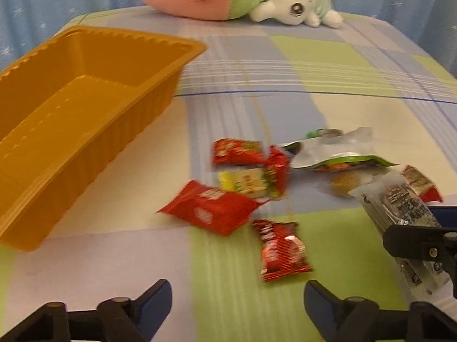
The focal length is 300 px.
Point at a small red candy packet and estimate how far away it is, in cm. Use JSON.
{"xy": [210, 208], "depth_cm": 19.9}
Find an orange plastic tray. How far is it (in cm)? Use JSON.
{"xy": [17, 154], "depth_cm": 25.1}
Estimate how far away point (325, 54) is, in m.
0.42
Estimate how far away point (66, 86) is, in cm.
32.0
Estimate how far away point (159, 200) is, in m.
0.23
